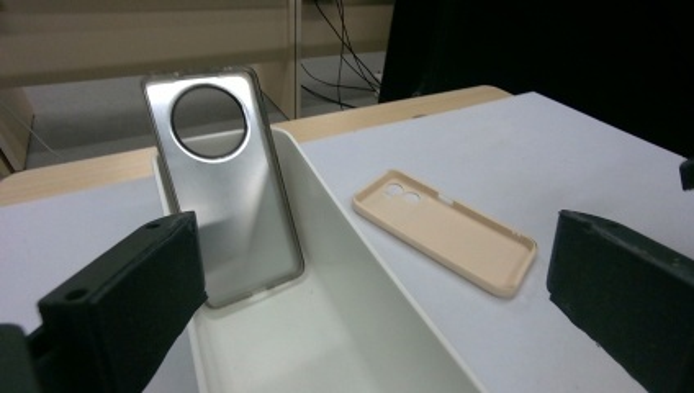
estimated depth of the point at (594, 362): 24.6 cm
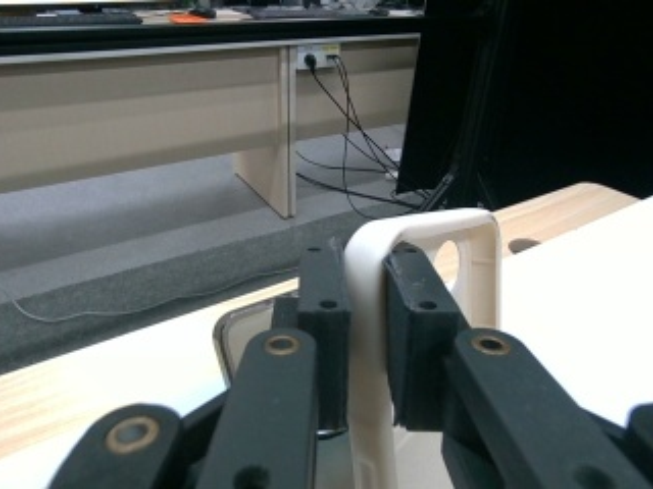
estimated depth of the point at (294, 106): 158.1 cm
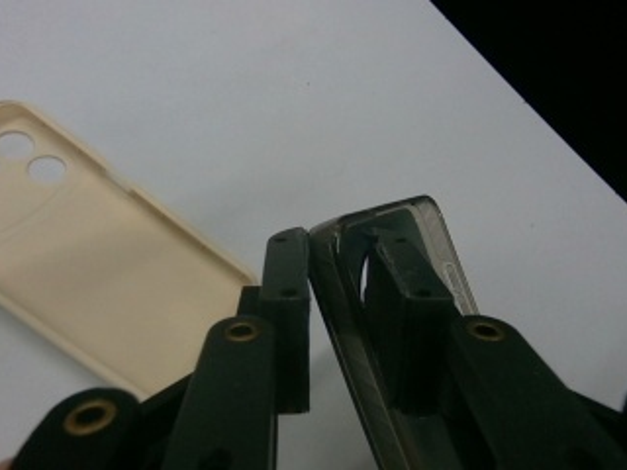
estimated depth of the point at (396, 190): 30.7 cm
